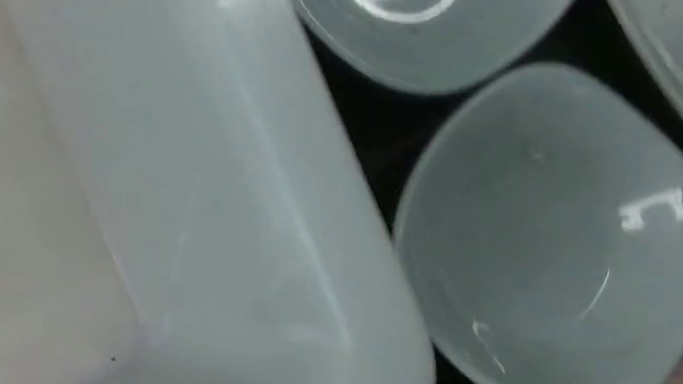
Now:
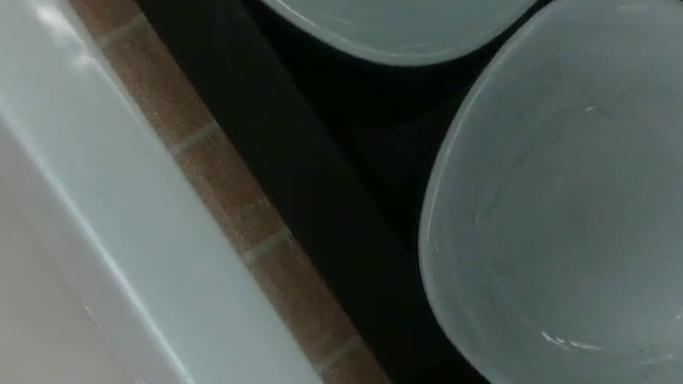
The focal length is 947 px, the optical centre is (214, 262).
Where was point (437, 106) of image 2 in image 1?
[418, 133]
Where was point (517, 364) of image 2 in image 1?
[458, 336]
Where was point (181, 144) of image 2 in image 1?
hidden
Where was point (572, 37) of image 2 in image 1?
[525, 96]
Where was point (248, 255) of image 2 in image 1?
hidden
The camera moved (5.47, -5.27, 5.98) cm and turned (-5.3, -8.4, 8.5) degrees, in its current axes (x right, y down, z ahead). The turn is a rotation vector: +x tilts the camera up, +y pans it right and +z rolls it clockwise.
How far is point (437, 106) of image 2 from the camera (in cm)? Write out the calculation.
Match in image 1: (418, 133)
Lens distortion: small
Corrected for the turn = (418, 133) rotated by (5.3, 8.4, -8.5) degrees = (544, -7)
Shift in y = -7 - 106 = -113 px
Pixels from centre = -7 - 262 = -269 px
Depth = (focal length × move down - pixels from centre × move ahead) / shift = (947 × (-5.27) - (-269) × 5.98) / (-113) = (-4990.69 - (-1608.62)) / (-113) = -3382.07 / (-113) = 29.9 cm
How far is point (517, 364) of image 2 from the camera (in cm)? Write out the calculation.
Match in image 1: (458, 336)
Lens distortion: small
Corrected for the turn = (458, 336) rotated by (5.3, 8.4, -8.5) degrees = (614, 201)
Shift in y = 201 - 364 = -163 px
Pixels from centre = 201 - 262 = -61 px
Depth = (focal length × move down - pixels from centre × move ahead) / shift = (947 × (-5.27) - (-61) × 5.98) / (-163) = (-4990.69 - (-364.78)) / (-163) = -4625.91 / (-163) = 28.4 cm
